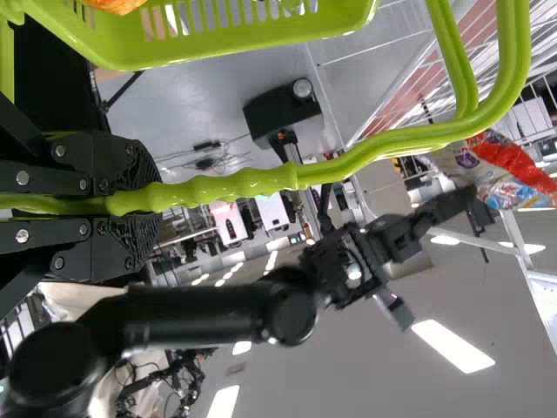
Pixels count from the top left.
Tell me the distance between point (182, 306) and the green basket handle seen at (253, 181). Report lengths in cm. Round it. 29 cm
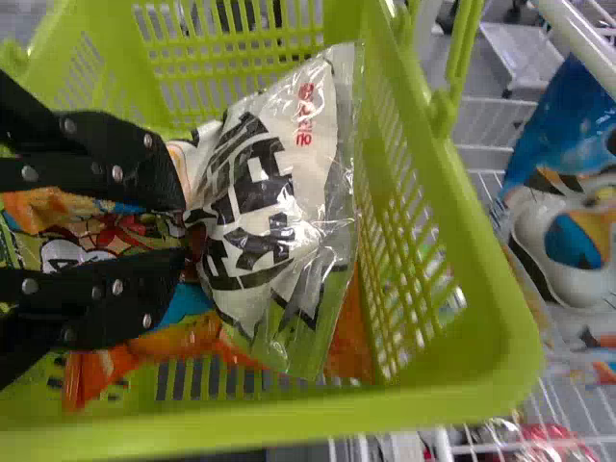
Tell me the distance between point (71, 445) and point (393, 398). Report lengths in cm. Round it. 11 cm
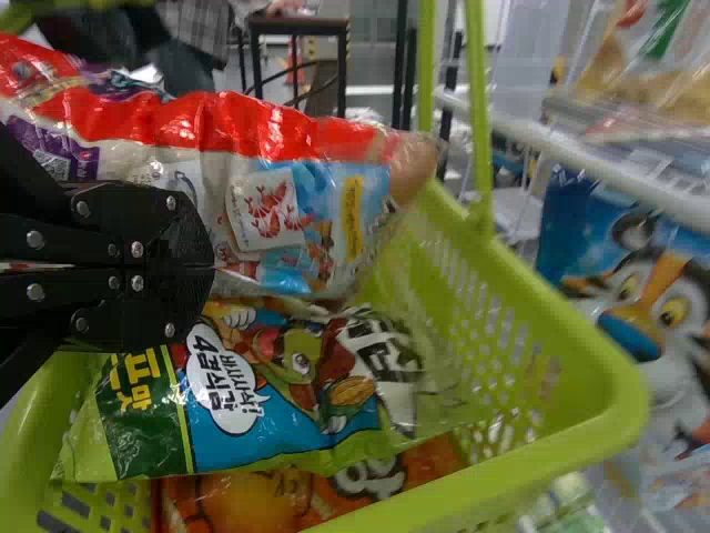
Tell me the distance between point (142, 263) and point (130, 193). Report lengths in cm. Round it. 2 cm
